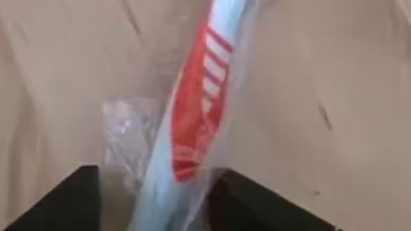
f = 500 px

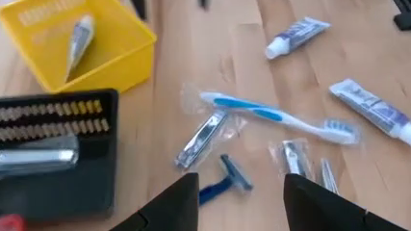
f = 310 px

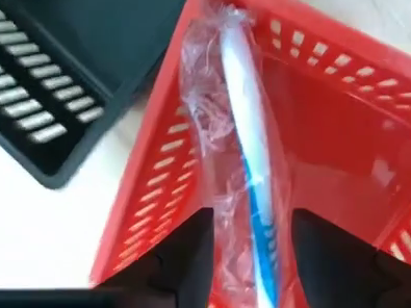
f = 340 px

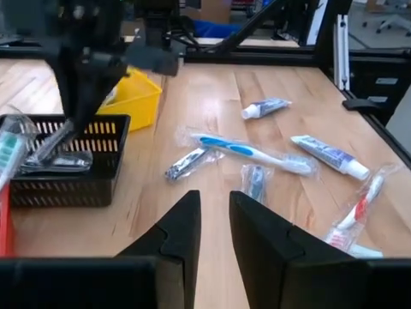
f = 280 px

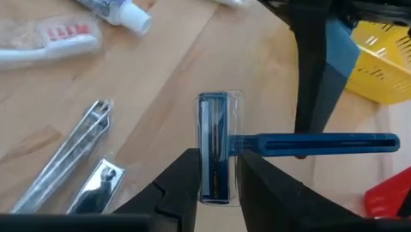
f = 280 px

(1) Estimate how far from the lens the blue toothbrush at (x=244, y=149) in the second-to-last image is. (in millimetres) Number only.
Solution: 356
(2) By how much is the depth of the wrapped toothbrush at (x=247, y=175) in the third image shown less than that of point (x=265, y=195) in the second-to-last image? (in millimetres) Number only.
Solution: 211
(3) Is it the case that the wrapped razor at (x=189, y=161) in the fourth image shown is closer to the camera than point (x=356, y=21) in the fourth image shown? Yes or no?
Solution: yes
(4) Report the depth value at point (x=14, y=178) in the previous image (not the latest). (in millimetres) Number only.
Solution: 238
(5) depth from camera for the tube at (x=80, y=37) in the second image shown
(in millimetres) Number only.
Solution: 357
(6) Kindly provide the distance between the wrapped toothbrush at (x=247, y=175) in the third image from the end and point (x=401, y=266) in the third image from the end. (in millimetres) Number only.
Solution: 47
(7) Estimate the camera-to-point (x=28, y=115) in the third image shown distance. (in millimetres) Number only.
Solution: 130
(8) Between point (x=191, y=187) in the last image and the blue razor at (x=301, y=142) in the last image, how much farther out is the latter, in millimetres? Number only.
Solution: 49
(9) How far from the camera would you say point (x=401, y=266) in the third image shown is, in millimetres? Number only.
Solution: 64
